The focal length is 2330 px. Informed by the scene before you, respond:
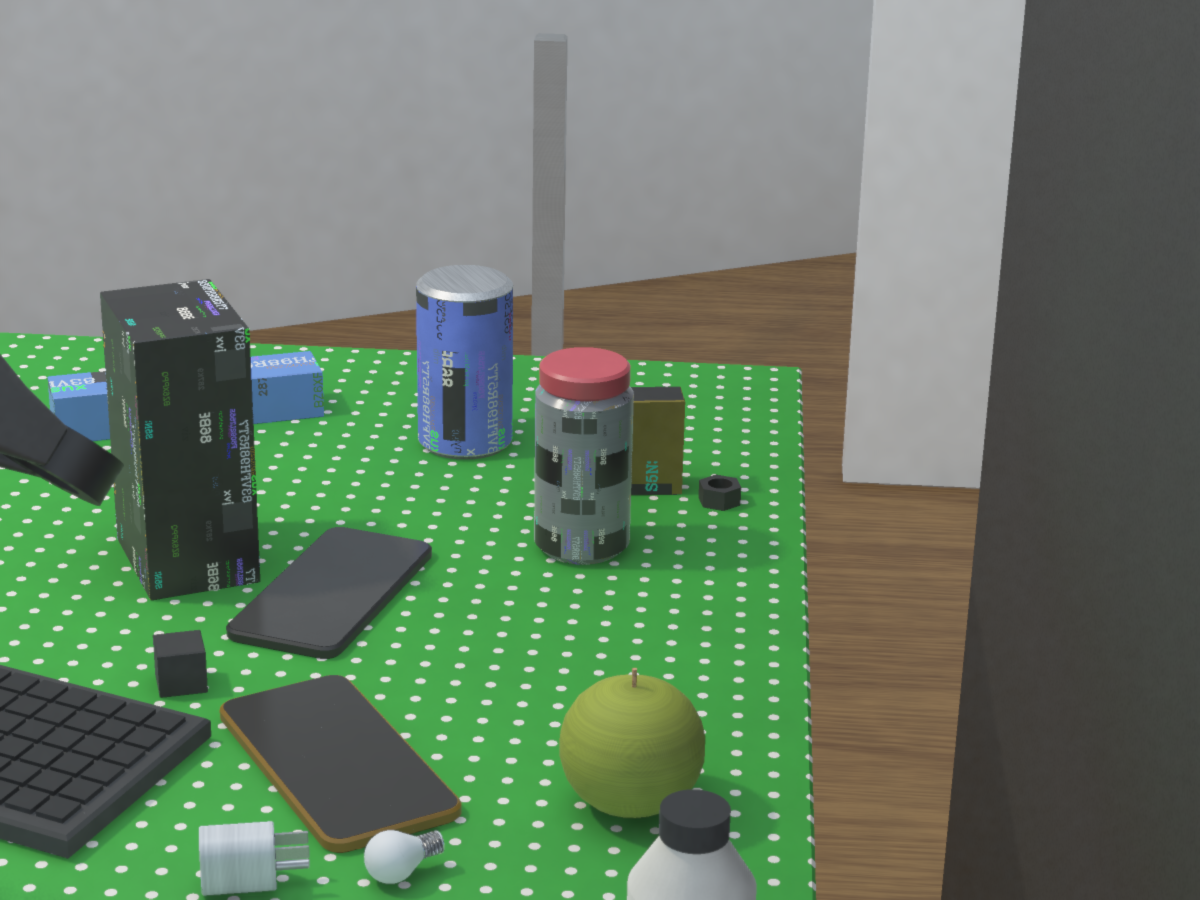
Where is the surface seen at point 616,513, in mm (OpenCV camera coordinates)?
(10, 40, 1457)

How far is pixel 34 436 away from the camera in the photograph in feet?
3.00

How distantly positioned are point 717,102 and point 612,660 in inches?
127.25

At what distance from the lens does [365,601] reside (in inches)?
55.09

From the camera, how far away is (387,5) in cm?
414.0

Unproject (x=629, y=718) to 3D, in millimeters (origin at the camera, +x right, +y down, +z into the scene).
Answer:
(15, 135, 1170)

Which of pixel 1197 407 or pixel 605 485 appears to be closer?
pixel 1197 407

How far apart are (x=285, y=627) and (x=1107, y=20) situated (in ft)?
1.91

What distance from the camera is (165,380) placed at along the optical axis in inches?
53.56

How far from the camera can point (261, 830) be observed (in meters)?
1.13

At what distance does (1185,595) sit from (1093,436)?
0.920 ft

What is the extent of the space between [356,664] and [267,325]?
2995 millimetres

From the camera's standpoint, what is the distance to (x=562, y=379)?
141.8 cm

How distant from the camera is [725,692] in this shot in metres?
1.32

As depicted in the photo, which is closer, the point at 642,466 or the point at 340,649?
the point at 340,649

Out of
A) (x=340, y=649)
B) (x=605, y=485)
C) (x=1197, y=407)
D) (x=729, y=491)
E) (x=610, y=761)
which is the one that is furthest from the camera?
(x=729, y=491)

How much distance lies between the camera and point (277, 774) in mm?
1220
